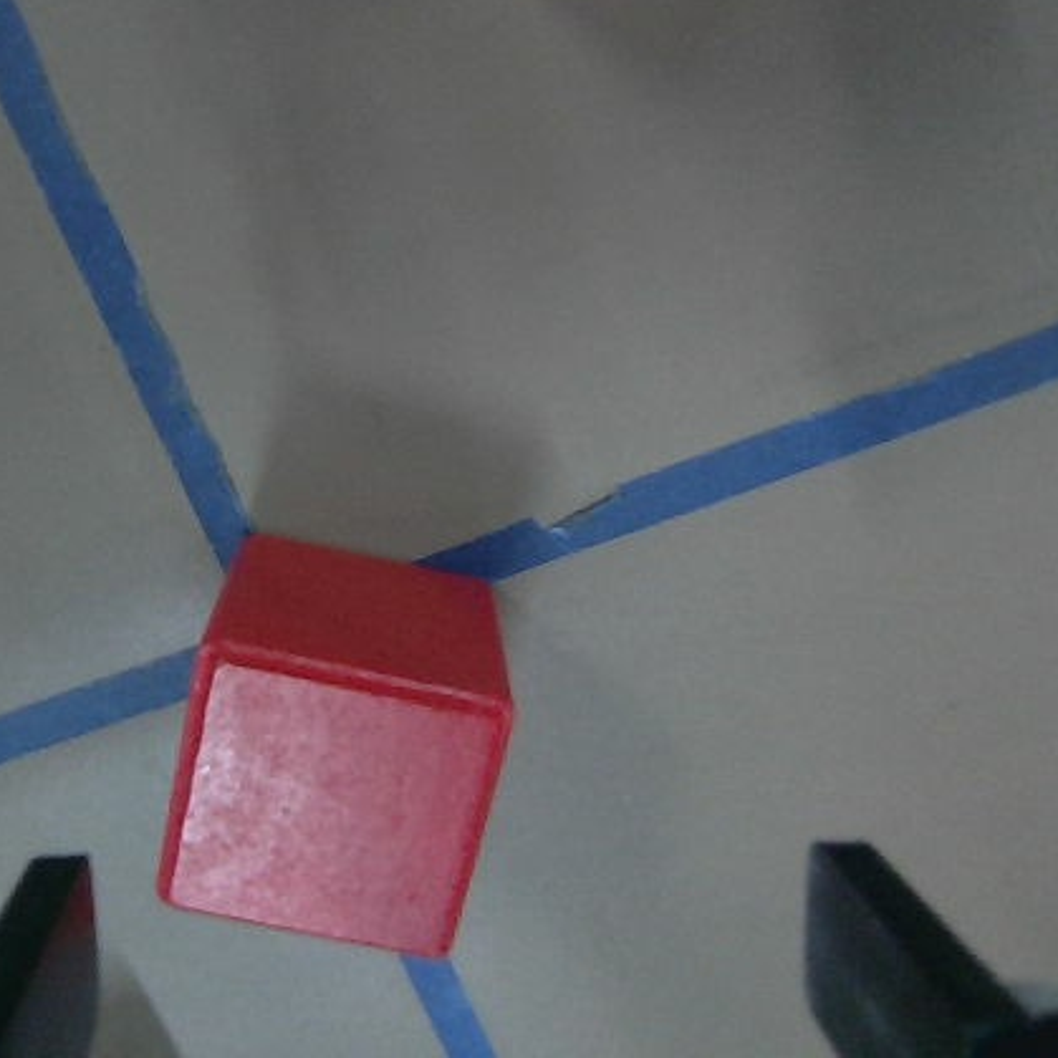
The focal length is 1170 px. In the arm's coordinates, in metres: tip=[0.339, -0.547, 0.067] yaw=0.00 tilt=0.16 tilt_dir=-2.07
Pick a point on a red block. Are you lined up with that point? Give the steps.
Red block: at (347, 728)
Going straight down, the gripper lands at: (445, 799)
Offset right in the picture ≈ -0.015 m
Offset up in the picture ≈ 0.012 m
Picture right, in the arm's axes = (cos(yaw), sin(yaw)) = (cos(0.00), sin(0.00)) = (1.000, 0.000)
Picture up, in the arm's axes = (-sin(yaw), cos(yaw)) = (0.000, 1.000)
Move = offset right × picture right + offset up × picture up = -0.015 × (1.000, 0.000) + 0.012 × (0.000, 1.000) = (-0.015, 0.012) m
Goal = tip + move = (0.339, -0.547) + (-0.015, 0.012) = (0.324, -0.535) m
Length of the move = √((-0.015)² + 0.012²) = 0.019 m
Lined up (within 0.02 m)? 0.019 < 0.02, so yes
